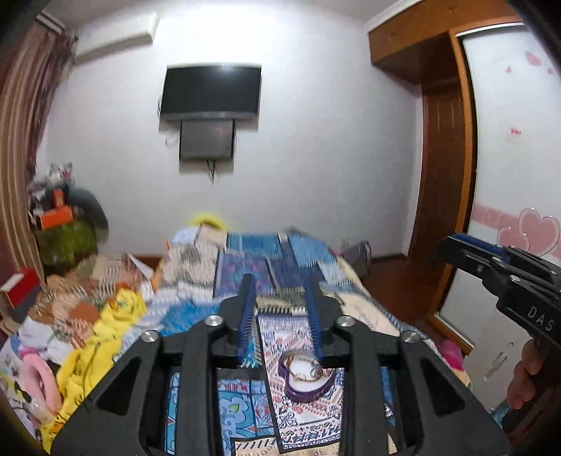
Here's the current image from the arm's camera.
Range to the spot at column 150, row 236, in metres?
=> Approx. 1.508 m
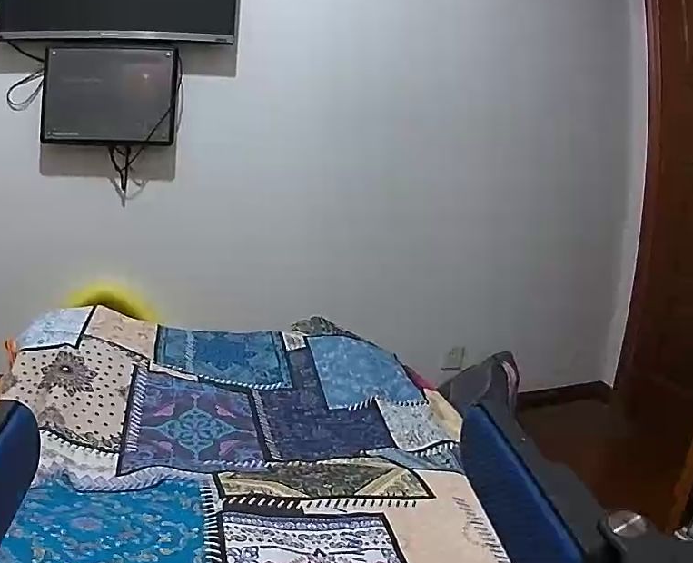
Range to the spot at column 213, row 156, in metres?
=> Approx. 1.623 m
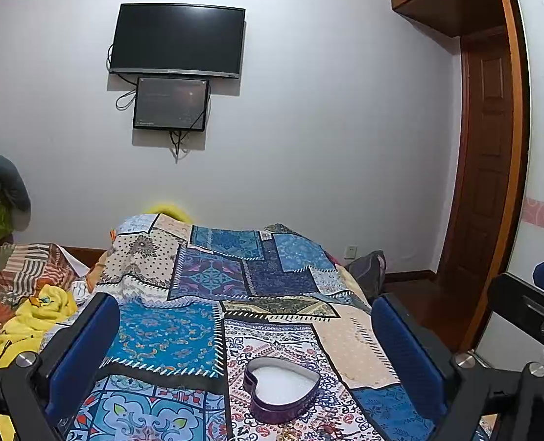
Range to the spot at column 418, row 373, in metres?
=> Approx. 0.079 m
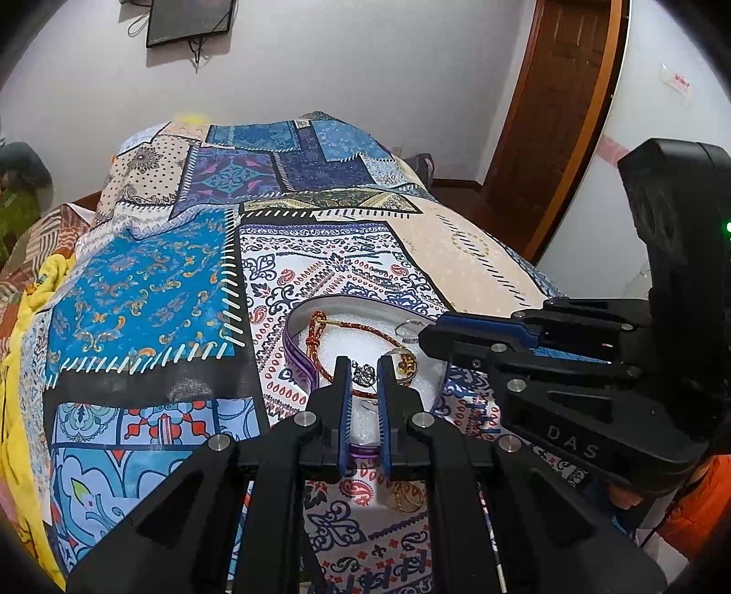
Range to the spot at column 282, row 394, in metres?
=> Approx. 0.158 m
